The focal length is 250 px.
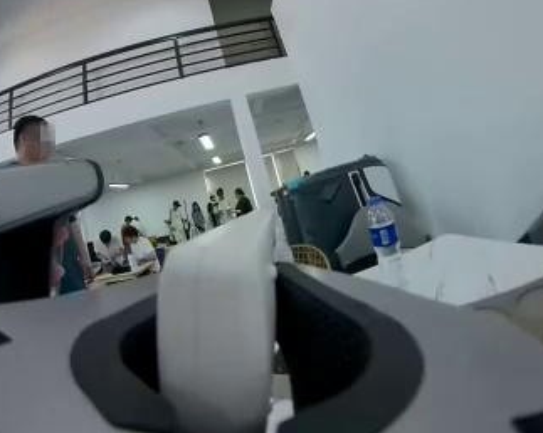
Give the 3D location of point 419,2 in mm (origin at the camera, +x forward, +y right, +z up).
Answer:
(899, 801, 1020)

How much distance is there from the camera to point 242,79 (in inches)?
109.40

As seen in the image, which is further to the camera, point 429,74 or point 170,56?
point 170,56

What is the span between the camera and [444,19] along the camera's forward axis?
83.9cm

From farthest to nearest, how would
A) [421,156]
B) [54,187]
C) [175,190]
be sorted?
1. [175,190]
2. [421,156]
3. [54,187]

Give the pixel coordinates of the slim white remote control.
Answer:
(221, 356)

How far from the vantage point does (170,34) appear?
2.731 metres

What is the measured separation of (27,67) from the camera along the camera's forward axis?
97.83 inches

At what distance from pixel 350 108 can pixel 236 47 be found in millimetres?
2028

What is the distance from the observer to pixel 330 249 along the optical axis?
157.2 centimetres

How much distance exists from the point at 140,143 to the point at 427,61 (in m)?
3.876

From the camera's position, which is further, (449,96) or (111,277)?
(111,277)

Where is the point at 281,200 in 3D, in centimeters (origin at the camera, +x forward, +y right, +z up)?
(239.7, 9.5, 14.5)

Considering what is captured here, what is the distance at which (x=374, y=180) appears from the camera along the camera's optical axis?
1.547 m

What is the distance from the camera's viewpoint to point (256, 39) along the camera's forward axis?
2.904m

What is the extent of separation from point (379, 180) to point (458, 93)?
70.0 cm

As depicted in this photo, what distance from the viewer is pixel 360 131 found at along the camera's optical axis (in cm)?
196.3

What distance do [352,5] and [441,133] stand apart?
109.5cm
